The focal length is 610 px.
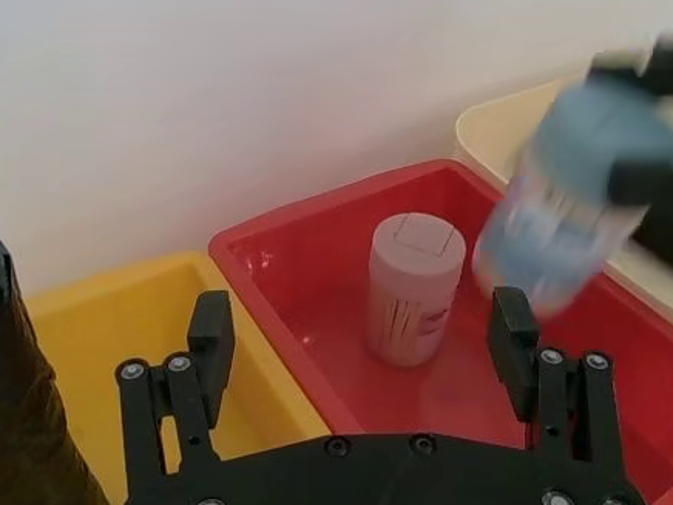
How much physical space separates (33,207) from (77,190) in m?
0.02

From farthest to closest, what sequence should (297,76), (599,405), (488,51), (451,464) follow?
(488,51), (297,76), (599,405), (451,464)

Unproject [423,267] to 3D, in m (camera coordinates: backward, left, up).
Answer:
(-0.320, -0.046, -0.008)

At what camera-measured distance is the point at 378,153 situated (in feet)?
1.53

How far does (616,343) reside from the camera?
0.33 m

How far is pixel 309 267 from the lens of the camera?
39.9 centimetres

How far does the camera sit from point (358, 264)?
0.42m

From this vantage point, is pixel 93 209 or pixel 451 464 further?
pixel 93 209

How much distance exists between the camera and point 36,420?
7.75 inches

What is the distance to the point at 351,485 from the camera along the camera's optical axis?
0.348 feet

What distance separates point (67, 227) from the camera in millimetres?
347

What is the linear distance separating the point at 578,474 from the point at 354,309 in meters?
0.31

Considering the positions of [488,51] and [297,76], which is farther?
[488,51]

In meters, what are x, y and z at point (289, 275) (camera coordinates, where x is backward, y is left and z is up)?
(-0.393, 0.030, -0.015)

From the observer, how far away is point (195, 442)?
133 millimetres

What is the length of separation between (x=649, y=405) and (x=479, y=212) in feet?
0.51

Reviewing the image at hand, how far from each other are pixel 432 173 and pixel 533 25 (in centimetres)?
17.2

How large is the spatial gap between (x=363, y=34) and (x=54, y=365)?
27.0 centimetres

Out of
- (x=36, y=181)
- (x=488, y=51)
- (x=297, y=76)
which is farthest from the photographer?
(x=488, y=51)

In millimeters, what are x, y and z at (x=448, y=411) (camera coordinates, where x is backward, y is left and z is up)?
(-356, -66, -94)

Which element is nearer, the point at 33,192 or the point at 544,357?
the point at 544,357

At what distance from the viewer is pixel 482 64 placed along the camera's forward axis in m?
0.48

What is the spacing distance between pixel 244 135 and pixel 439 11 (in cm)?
16.4
